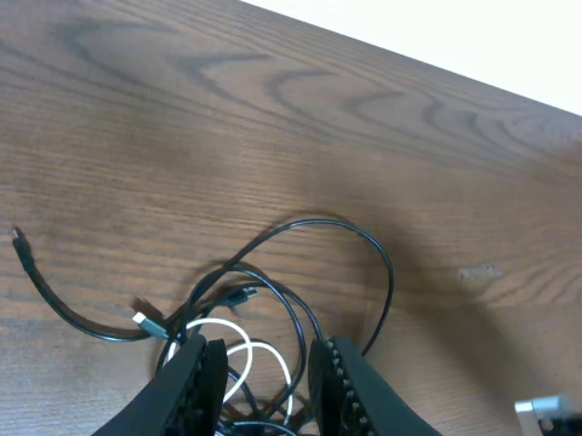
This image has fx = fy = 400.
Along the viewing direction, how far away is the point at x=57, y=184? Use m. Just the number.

0.302

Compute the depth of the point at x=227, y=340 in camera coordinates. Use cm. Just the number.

33.9

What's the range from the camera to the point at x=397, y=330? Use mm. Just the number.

436

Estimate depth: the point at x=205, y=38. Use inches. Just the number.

15.9

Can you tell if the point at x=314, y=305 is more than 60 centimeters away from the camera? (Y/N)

N

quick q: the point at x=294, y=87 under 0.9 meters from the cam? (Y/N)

Y

